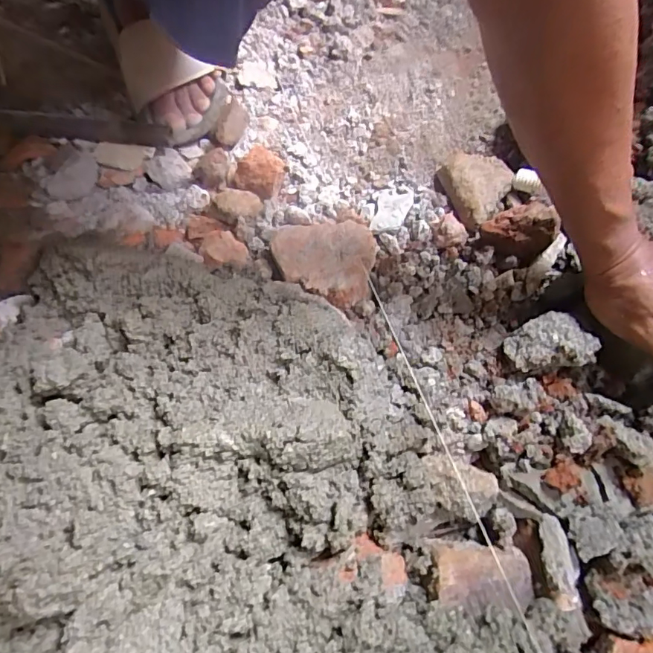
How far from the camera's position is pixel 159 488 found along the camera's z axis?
30.4 centimetres

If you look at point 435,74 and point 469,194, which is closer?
point 469,194

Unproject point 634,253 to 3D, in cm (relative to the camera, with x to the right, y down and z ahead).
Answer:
(22.9, -5.4, 35.3)

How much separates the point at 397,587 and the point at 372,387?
0.130 m

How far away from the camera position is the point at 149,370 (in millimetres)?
358

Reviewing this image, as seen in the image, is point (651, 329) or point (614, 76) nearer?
point (614, 76)

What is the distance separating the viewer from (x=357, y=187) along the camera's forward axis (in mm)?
500

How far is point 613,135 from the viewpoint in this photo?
0.292 m

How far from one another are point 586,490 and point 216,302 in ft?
1.024

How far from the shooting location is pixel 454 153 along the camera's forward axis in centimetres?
51.7

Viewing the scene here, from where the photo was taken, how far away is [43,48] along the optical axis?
0.591 meters

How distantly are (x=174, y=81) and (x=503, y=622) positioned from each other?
22.81 inches

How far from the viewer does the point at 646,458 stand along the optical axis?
342mm

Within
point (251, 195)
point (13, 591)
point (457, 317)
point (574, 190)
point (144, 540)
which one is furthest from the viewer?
point (251, 195)

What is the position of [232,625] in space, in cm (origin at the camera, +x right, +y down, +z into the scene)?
(-5.3, 16.9, 26.9)

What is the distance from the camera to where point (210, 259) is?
1.391 feet

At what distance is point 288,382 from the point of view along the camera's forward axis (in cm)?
35.5

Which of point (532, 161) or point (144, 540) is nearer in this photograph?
point (144, 540)

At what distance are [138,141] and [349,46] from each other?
28.8 cm

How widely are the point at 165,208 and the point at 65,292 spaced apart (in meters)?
0.147

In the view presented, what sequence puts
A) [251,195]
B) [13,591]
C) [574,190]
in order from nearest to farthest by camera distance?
[13,591] < [574,190] < [251,195]

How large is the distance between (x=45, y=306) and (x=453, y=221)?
36.0 centimetres

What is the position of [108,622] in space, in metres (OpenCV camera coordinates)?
(-0.114, 0.156, 0.250)
